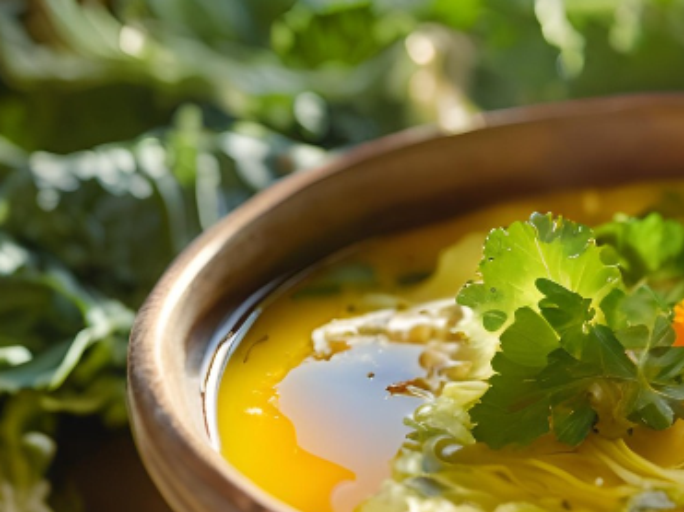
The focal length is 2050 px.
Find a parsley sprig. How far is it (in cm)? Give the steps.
Position in the image: (572, 341)
Edge pixels: (485, 244), (651, 428)
Apparent size = sqrt((651 - 485)**2 + (428 - 244)**2) = 248 px
Real size ~ 3.5 cm
Depth = focal length * real size / apparent size = 2050 * 3.5 / 248 = 28.9 cm
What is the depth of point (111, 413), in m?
0.388
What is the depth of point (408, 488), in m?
0.291
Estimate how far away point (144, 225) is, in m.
0.411
